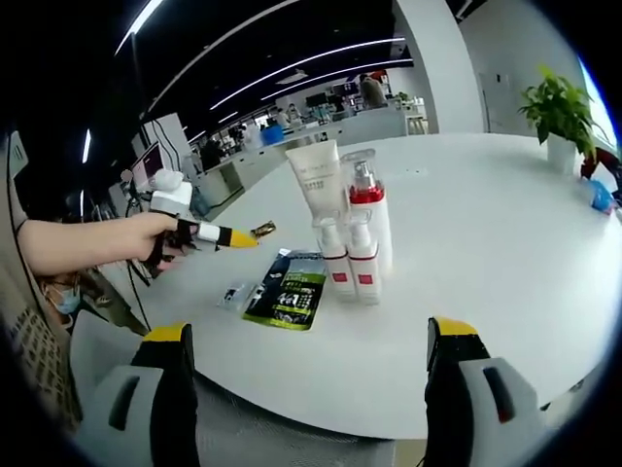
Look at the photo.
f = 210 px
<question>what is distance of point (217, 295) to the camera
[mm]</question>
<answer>347</answer>
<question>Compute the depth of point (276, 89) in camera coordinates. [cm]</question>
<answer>460.3</answer>
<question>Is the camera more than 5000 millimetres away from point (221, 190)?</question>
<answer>No.</answer>
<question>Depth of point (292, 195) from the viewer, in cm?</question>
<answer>65.3</answer>
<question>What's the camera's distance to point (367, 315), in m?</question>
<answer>0.226</answer>
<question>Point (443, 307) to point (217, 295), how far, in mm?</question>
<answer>369</answer>
